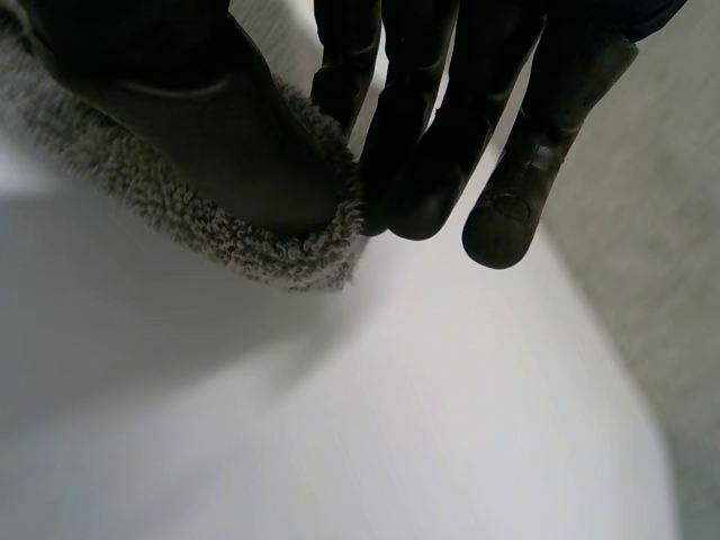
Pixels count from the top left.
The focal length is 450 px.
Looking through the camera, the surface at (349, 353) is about 0.199 metres away.
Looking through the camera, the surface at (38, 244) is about 0.120 metres away.
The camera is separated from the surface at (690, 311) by 0.533 metres.
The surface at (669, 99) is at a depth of 0.494 metres.
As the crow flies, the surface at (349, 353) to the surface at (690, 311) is 0.528 metres.
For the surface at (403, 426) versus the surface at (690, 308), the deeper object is the surface at (690, 308).
